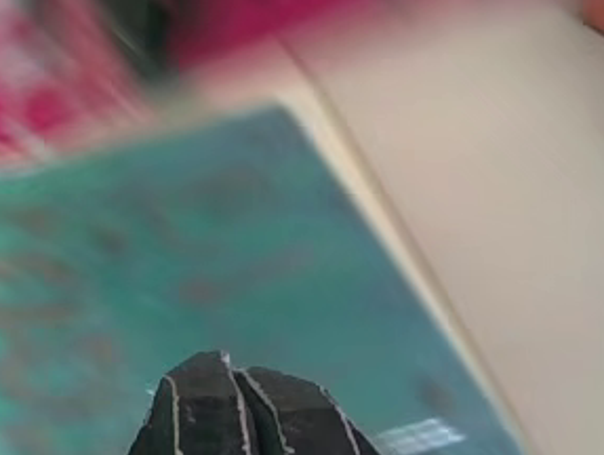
Is the point at (30, 394) in front of the point at (283, 140), as seen from the camera? Write 1 for yes and 0 for no.

1

does the camera sit more than 500mm from the point at (485, 399)
Write 1 for yes and 0 for no.

0

Where along the depth axis is the point at (148, 175), counting from the camera (millimetres)? Tell me briefly.

Looks like 274mm.

Range to the point at (373, 234) (millimetres)? Tell me briefly.

Roughly 294mm from the viewpoint.

